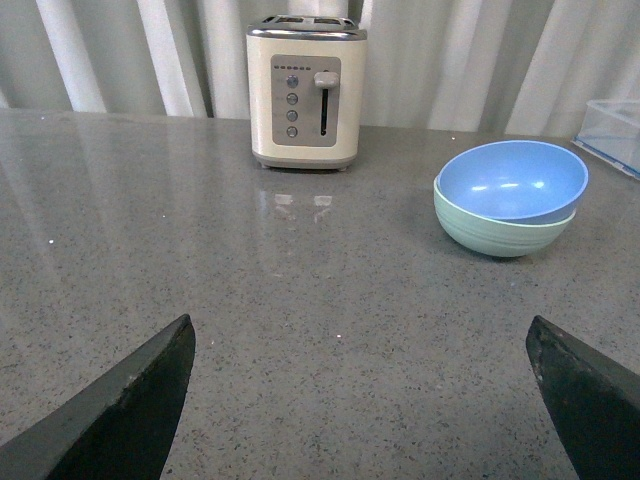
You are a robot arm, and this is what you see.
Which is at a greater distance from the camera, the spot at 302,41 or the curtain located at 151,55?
That's the curtain located at 151,55.
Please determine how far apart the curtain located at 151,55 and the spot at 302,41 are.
roughly 39.2 cm
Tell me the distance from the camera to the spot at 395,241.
Close to 42.7 cm.
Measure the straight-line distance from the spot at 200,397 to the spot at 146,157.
Just about 46.0 cm.
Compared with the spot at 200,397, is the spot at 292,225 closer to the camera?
no
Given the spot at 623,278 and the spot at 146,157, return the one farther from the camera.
The spot at 146,157.
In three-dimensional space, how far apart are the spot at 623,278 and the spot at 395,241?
22.4 cm or so.
